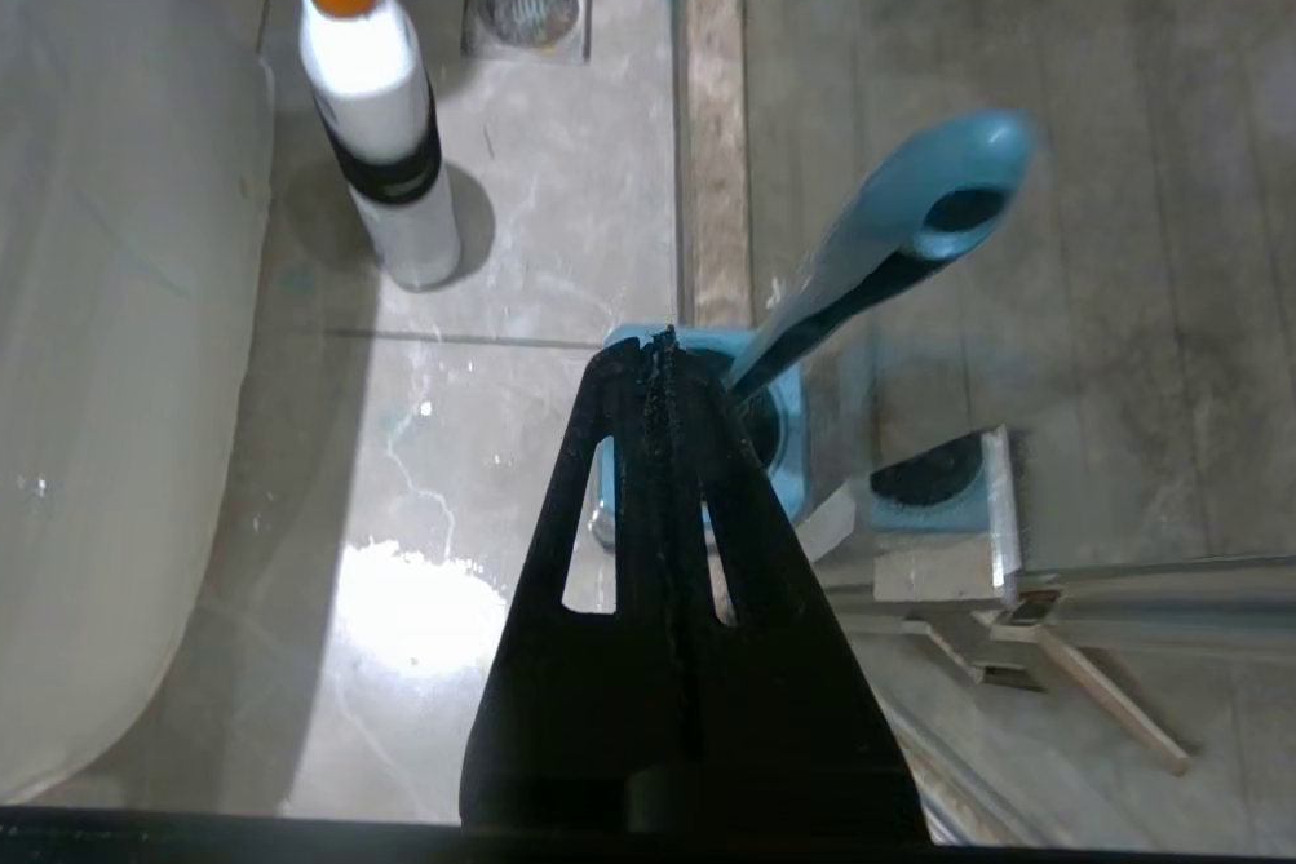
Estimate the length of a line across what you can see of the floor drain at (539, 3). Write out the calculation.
True span ~ 10.0 cm
Opposite edges: (465, 0), (589, 6)
Apparent span = sqrt((589 - 465)**2 + (6 - 0)**2) = 124 px
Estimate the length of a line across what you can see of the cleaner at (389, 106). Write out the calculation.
True span ~ 5.6 cm
Opposite edges: (325, 128), (431, 93)
Apparent span = sqrt((431 - 325)**2 + (128 - 93)**2) = 112 px
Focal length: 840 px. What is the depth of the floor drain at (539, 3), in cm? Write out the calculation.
Depth = focal length * true span / apparent span = 840 * 10.0 / 124 = 67.7 cm
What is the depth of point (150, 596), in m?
0.51
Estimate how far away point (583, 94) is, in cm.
65.8
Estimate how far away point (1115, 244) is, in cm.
63.9
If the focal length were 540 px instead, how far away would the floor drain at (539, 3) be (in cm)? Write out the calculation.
Depth = focal length * true span / apparent span = 540 * 10.0 / 124 = 43.5 cm
